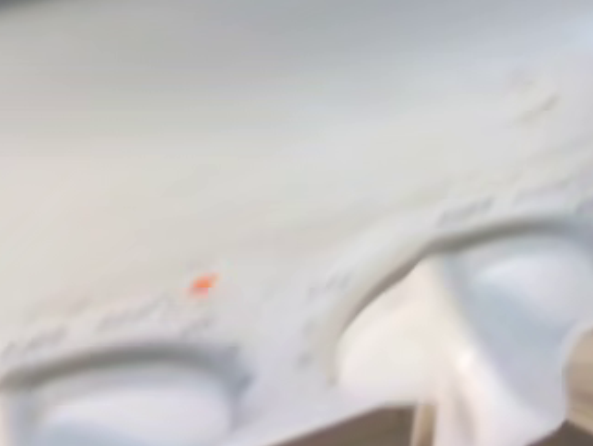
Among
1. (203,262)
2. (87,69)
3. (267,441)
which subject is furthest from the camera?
(267,441)

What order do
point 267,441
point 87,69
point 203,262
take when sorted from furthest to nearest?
point 267,441, point 203,262, point 87,69

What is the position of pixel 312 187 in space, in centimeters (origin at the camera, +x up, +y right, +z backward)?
(0.5, 0.2, -15.9)

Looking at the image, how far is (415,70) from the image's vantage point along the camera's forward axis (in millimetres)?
149

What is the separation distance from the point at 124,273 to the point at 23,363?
0.024 metres

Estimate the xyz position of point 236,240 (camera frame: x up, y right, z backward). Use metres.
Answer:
(-0.003, -0.009, -0.164)

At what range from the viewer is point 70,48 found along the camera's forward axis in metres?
0.142

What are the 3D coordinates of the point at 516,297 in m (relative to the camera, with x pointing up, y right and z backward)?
(-0.013, 0.037, -0.188)

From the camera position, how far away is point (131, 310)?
171 millimetres

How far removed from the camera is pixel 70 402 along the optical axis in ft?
0.566

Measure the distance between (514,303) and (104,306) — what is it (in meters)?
0.069

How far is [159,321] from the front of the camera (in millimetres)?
176

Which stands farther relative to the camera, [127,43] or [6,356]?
[6,356]

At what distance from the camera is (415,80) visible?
0.149 m

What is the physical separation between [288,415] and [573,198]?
0.074 metres

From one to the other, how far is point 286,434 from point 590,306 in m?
0.067

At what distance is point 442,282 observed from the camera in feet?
0.586

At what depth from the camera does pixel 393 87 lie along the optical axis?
14.9 cm

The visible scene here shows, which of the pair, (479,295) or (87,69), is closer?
(87,69)

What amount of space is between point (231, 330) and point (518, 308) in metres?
0.049

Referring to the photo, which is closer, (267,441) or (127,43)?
(127,43)

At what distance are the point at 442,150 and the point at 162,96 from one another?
0.043 m

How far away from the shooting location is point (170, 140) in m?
0.146
